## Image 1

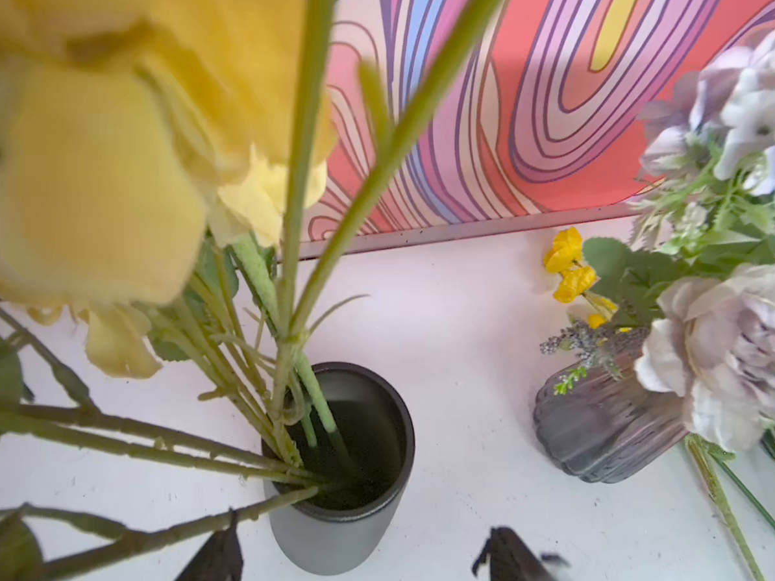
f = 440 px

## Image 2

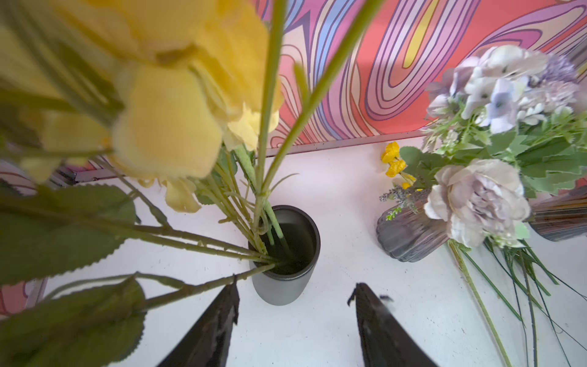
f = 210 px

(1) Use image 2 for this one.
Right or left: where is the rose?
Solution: right
